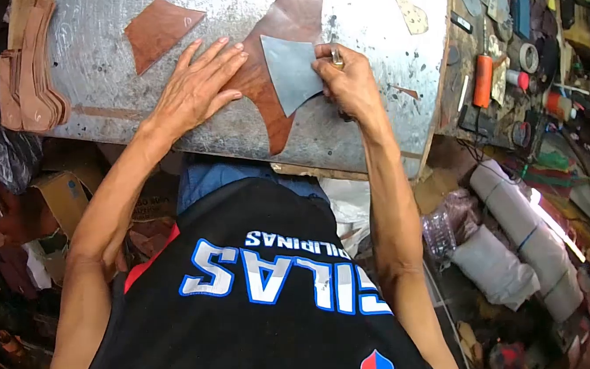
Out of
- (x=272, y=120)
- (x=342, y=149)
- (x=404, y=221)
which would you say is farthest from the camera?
(x=342, y=149)

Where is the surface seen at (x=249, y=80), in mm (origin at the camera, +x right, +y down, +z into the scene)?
(-65, -157, 385)

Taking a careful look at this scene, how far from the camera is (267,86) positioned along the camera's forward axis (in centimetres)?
39.3

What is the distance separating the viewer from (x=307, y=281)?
0.266 m

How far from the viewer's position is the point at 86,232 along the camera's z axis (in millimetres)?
269

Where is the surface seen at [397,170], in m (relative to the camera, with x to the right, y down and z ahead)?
(0.139, -0.016, 0.347)

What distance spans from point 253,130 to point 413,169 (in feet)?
1.060

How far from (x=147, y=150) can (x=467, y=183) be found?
2070 mm

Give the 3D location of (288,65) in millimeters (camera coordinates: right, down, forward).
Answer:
(-5, -174, 373)

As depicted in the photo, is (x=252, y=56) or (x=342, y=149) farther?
(x=342, y=149)

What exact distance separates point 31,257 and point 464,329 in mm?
2487

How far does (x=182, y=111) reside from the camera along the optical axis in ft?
1.056

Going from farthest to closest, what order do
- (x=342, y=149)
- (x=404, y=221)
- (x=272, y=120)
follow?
1. (x=342, y=149)
2. (x=272, y=120)
3. (x=404, y=221)

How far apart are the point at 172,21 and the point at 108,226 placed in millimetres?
300

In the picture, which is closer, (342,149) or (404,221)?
(404,221)

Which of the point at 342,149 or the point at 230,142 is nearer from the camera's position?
the point at 230,142

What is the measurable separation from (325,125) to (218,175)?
228 millimetres

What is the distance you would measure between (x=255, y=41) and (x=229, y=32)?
0.041 meters

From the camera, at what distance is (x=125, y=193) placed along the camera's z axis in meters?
0.300

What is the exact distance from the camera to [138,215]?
3.563ft

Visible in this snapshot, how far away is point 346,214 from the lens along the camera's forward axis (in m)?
0.974

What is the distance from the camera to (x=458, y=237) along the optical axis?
5.091 feet

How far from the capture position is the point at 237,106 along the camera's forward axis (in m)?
0.402
